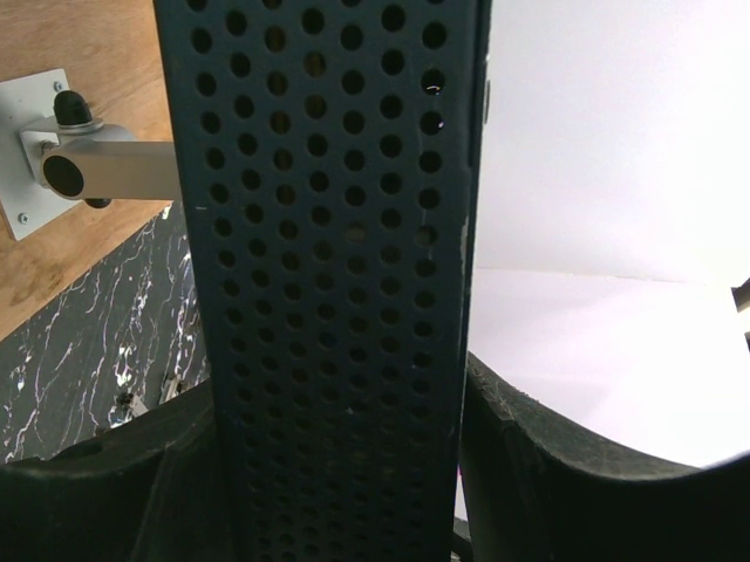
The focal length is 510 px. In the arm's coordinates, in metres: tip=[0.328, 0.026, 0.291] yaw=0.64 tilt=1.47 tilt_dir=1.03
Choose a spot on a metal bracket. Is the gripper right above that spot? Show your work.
Metal bracket: at (1, 105)
Going straight down, the gripper lands: left of the image
Error right in the image ≈ 0.196 m
Error up in the image ≈ 0.035 m
Image right, in the arm's axes = (cos(yaw), sin(yaw)) = (cos(0.64), sin(0.64)) = (0.802, 0.597)
Image up, in the arm's axes = (-sin(yaw), cos(yaw)) = (-0.597, 0.802)
Move = error right × image right + error up × image up = 0.196 × (0.802, 0.597) + 0.035 × (-0.597, 0.802) = (0.136, 0.145) m
Goal = tip + move = (0.328, 0.026) + (0.136, 0.145) = (0.464, 0.171) m
Distance to move = √(0.136² + 0.145²) = 0.199 m
Lined up (within 0.02 m)? 0.199 ≥ 0.02, so no
